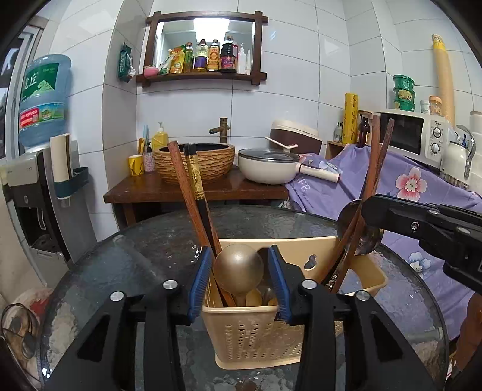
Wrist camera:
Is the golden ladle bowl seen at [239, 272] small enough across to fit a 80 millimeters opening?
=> Yep
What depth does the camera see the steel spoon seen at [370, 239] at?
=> Roughly 125 millimeters
